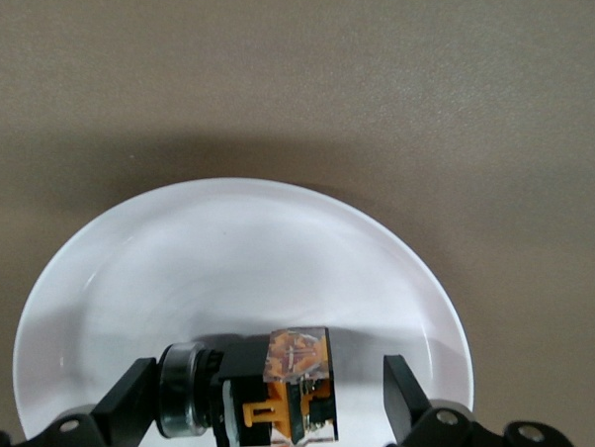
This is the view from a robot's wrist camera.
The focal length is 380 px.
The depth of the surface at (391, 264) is 6 inches.
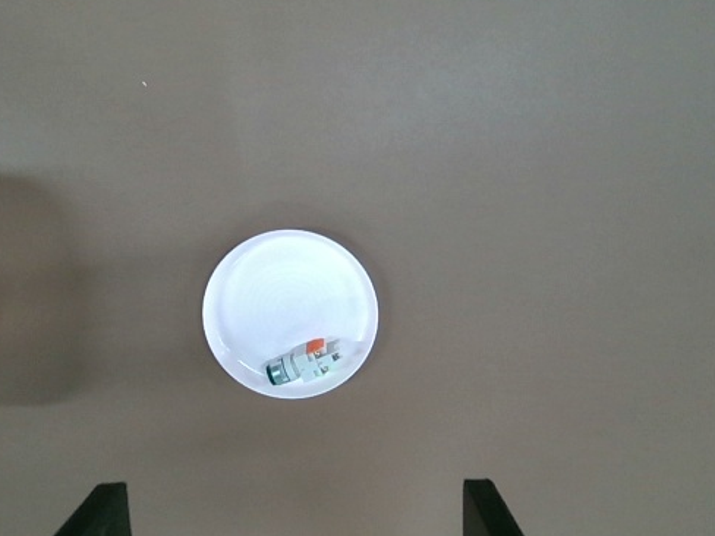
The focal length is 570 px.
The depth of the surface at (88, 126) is 22 inches.
